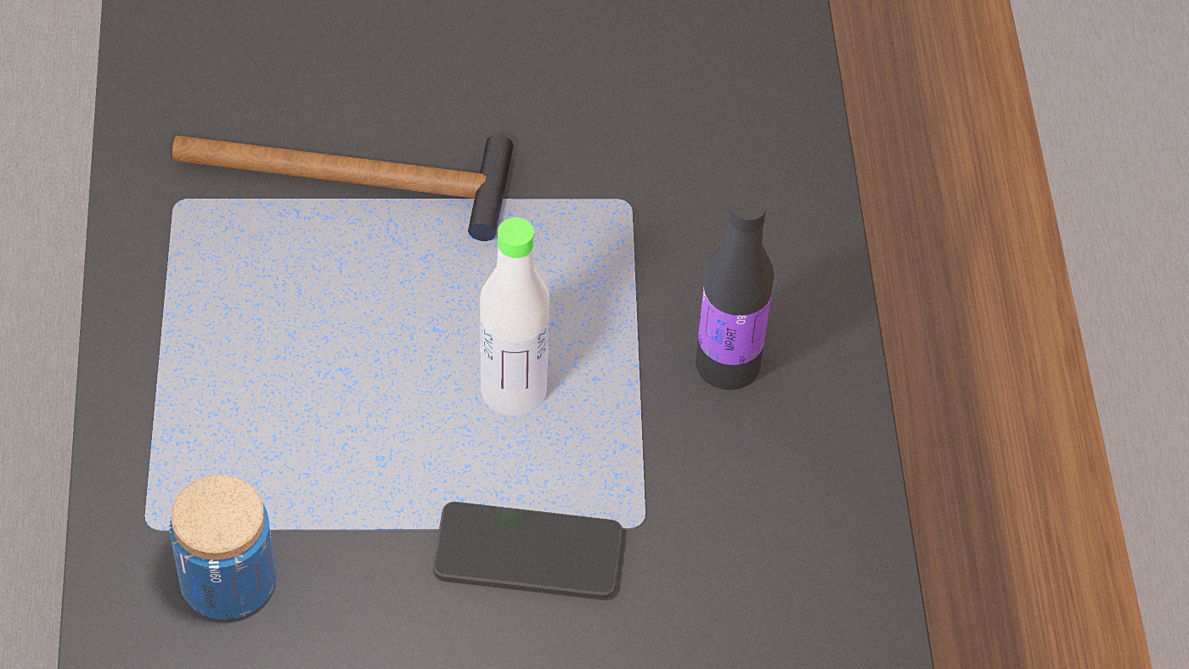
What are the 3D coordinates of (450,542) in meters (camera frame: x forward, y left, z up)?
(2.223, 0.125, -0.180)

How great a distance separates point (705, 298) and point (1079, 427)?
354 millimetres

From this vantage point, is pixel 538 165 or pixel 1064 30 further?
pixel 1064 30

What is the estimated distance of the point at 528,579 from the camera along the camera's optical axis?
2204 mm

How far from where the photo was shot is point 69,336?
10.655ft

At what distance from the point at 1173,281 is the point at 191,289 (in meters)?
1.494

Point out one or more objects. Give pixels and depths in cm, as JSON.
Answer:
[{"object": "phone", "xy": [527, 549], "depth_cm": 222.1}, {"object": "bottle", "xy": [514, 325], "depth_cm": 220.0}]

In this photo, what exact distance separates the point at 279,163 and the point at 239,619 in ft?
1.587

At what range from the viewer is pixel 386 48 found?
2568mm

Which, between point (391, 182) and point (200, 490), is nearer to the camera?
point (200, 490)

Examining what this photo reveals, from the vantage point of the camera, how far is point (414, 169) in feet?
8.013

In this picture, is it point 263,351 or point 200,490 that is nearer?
point 200,490

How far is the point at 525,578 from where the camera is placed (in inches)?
86.77

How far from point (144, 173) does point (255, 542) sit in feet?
1.649

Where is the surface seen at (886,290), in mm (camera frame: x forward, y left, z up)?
(2973, -338, 51)

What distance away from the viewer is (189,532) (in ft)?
6.894

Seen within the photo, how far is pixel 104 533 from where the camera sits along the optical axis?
2.228 meters

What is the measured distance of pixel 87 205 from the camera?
3371 mm
